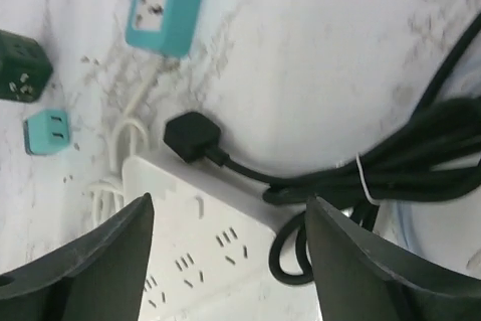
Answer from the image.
- Does a band rising from the image's bottom edge touch the blue cube near (47, 136) before it touches the socket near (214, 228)?
- No.
- Of the socket or the blue cube near (47, 136), which would a left-moving sweep hit last?
- The blue cube.
- From the camera's view, which side of the blue cube near (47, 136), right or left, is farther from the gripper?
- Left.
- If the socket and the blue cube near (47, 136) were towed in a line straight toward the camera, would the blue cube near (47, 136) be in front?
- No.
